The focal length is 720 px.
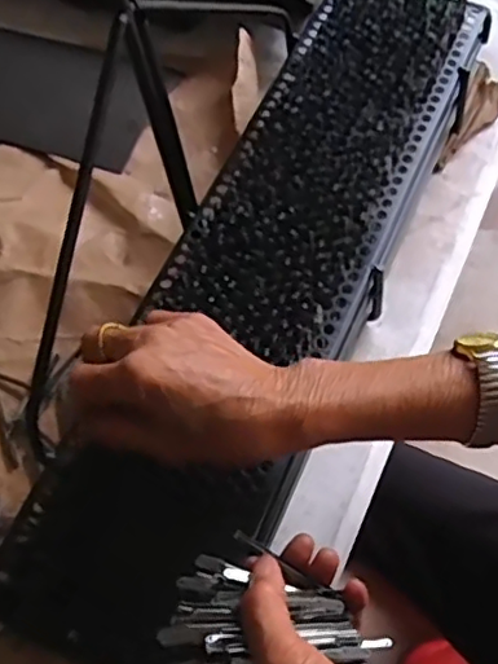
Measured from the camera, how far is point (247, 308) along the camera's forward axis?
48.6cm

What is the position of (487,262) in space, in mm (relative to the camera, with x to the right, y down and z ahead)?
(458, -134, 1379)

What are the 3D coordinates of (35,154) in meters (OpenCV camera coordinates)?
(-0.198, -0.163, 0.714)

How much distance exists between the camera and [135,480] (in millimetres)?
457

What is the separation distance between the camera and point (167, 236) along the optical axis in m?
0.630

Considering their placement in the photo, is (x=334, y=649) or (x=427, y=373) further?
(x=427, y=373)

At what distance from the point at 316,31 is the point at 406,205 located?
0.654 feet

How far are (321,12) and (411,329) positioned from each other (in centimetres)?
30.9

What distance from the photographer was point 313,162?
0.551 meters

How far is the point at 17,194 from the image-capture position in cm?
67.9

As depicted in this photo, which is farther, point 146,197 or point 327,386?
point 146,197

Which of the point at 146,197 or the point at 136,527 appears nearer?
the point at 136,527

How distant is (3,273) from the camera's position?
613mm

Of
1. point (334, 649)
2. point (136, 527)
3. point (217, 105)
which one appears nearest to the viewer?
point (334, 649)

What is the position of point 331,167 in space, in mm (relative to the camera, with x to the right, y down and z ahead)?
(62, -121, 549)

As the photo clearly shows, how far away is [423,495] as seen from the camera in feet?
1.851

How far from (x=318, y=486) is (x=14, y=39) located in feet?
1.924

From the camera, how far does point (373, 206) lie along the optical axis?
53.5cm

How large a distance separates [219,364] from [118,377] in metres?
0.053

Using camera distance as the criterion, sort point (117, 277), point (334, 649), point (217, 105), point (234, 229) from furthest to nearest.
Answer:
point (217, 105)
point (117, 277)
point (234, 229)
point (334, 649)

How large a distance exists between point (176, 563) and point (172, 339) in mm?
145

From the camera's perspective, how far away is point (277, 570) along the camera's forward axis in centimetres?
35.3

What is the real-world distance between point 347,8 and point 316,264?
0.918 ft
